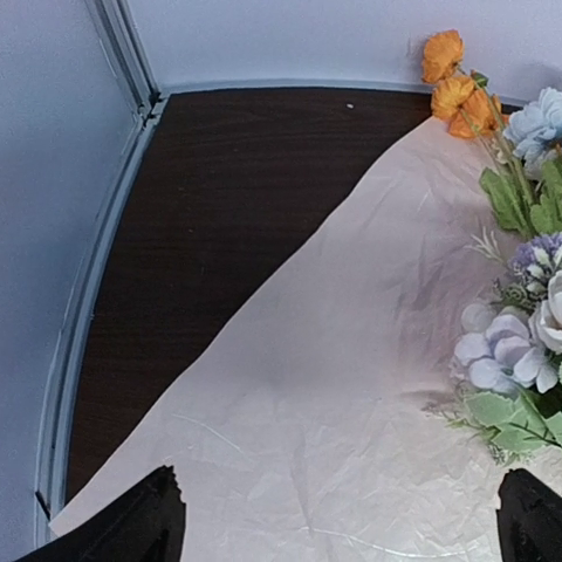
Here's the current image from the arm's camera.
The gap between the jaw tips and the paper @ (301, 439) is about 6 inches.
